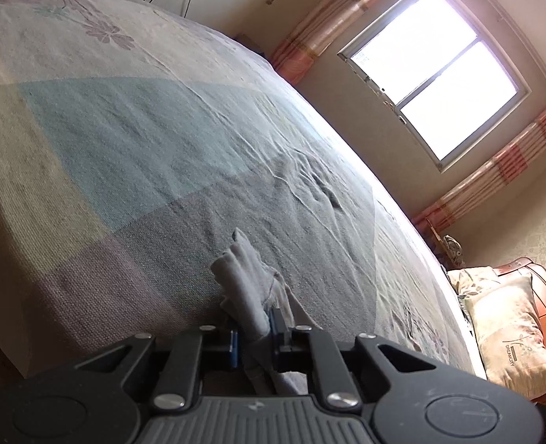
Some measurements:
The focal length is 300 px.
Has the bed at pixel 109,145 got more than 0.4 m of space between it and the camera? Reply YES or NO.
NO.
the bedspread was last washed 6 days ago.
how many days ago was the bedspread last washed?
6 days ago
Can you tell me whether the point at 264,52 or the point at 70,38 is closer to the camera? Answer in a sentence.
Between the point at 70,38 and the point at 264,52, the nearer to the camera turns out to be the point at 70,38.
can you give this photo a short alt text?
a tilted view from above a robot gripper of a crumpled grey cloth on a bed, with a bright window behind.
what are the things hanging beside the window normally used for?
they're curtains, normally used to block light and give privacy.
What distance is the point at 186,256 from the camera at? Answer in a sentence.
Seen from the camera, the point at 186,256 lies at a depth of 0.195 m.
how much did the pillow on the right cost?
i can't tell the pillow's price from a photo.
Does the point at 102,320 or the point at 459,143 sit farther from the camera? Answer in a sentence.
Of the point at 102,320 and the point at 459,143, the more distant from the viewpoint is the point at 459,143.
